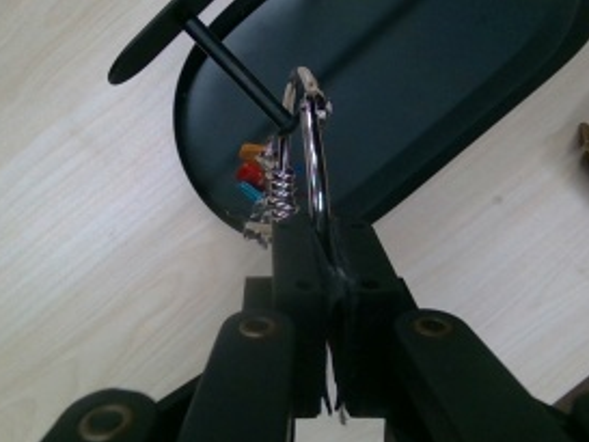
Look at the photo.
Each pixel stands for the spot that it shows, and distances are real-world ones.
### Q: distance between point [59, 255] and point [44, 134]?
7.9 cm

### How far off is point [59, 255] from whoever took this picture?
30.1 cm

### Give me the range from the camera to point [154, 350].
31.7 cm

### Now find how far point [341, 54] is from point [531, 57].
12.5 cm

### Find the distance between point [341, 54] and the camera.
29.8 cm

